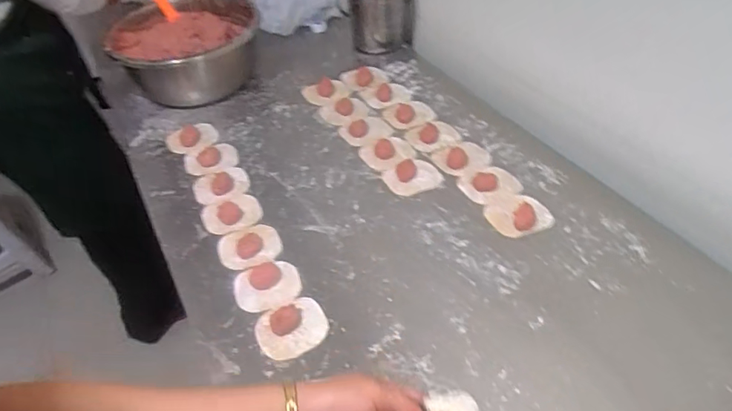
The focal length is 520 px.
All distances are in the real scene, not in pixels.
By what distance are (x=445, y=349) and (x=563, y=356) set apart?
0.423 feet

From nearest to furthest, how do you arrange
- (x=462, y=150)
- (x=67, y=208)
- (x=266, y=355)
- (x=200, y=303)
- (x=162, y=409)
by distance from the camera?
(x=162, y=409), (x=266, y=355), (x=200, y=303), (x=462, y=150), (x=67, y=208)

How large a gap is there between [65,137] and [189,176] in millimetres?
365

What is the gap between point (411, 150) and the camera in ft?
2.767

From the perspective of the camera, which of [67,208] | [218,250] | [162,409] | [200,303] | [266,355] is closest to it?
[162,409]

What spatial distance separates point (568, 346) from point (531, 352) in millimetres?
43

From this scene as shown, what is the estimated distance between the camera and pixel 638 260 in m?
0.661

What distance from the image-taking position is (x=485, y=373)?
22.32 inches

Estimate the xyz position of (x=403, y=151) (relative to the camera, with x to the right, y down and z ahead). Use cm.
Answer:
(6.2, -8.8, 84.7)

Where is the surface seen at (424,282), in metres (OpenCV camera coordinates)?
(0.074, 0.098, 0.655)

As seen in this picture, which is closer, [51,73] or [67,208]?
[51,73]

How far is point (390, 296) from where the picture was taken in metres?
0.645

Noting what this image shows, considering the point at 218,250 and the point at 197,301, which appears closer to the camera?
the point at 197,301

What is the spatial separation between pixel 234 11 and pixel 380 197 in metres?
0.560

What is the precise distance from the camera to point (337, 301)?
64.7cm

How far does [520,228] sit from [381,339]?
255 millimetres

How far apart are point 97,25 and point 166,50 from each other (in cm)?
22.8

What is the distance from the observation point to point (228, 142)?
89.8cm

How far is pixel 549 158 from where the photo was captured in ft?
2.663

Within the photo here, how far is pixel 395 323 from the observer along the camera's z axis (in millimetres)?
621

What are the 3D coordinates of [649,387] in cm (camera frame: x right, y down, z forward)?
(30.2, 19.4, 54.8)

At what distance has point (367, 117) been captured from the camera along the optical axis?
0.926 meters

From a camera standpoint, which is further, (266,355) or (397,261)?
(397,261)
